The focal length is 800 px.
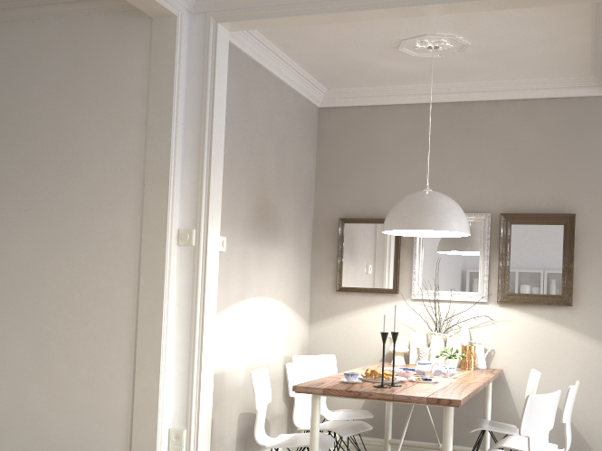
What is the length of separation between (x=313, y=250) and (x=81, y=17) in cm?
258

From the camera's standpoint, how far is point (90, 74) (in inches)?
170

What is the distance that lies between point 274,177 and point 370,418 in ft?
5.84

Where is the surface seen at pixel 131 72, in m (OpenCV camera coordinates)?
(-0.88, -0.80, 4.23)

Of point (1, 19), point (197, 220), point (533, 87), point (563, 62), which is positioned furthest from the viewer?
point (533, 87)

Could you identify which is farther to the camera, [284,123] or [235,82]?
[284,123]

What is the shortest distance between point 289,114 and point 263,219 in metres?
0.87

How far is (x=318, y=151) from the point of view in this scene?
626 cm

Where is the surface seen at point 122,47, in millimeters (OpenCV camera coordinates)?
(-938, -934, 4264)

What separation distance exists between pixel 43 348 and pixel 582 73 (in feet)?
12.8

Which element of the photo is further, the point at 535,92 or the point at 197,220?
the point at 535,92

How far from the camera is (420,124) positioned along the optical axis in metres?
6.01

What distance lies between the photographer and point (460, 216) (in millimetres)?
4771

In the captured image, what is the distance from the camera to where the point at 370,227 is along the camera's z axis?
238 inches

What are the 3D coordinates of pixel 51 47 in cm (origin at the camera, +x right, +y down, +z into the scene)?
(-136, -97, 442)

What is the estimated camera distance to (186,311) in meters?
4.14

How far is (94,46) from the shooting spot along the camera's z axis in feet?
14.2

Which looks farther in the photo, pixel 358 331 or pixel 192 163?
pixel 358 331

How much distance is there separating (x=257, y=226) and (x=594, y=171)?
236 centimetres

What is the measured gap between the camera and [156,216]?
4.09 m

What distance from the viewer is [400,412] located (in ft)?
19.2

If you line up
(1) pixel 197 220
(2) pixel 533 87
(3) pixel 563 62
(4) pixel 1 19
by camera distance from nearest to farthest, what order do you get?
1. (1) pixel 197 220
2. (4) pixel 1 19
3. (3) pixel 563 62
4. (2) pixel 533 87

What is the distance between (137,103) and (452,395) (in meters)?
2.19
